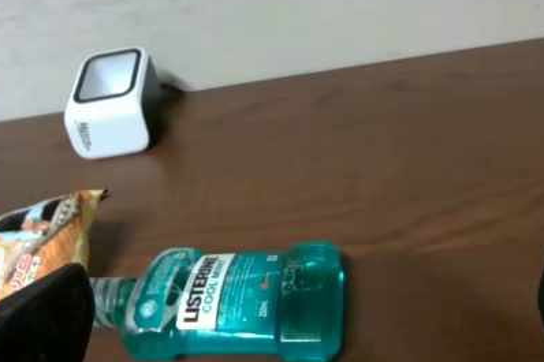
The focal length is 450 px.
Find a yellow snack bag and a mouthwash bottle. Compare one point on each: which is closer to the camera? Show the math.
Yellow snack bag: at (7, 250), depth ≈ 29.6 cm
Mouthwash bottle: at (253, 302), depth ≈ 25.1 cm
Depths: 25.1 < 29.6
Answer: mouthwash bottle
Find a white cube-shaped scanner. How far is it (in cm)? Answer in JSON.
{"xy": [111, 112], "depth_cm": 46.8}
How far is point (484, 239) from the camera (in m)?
0.31
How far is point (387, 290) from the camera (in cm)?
28.8
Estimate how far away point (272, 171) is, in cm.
42.5
